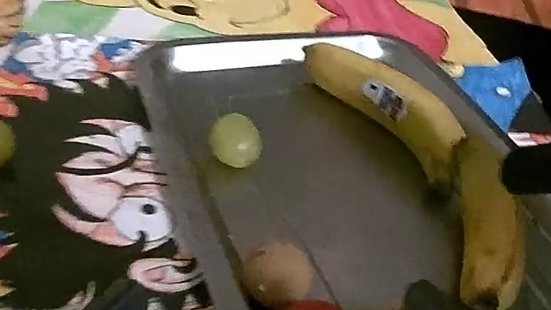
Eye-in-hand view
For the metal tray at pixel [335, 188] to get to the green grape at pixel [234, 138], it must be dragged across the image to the left.
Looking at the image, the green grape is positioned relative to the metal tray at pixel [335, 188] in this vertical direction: up.
